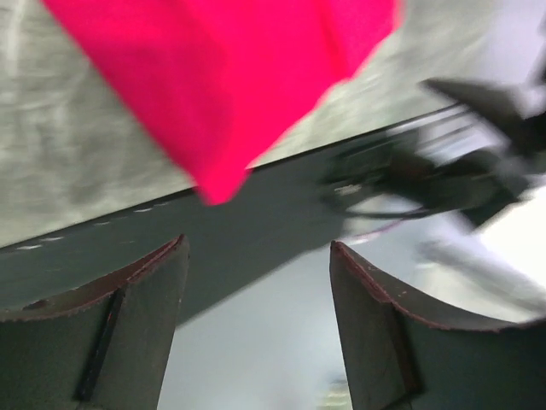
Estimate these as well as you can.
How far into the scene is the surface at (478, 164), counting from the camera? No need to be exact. 12 in.
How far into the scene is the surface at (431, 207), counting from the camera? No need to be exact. 14 in.
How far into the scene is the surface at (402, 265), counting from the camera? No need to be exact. 26 in.
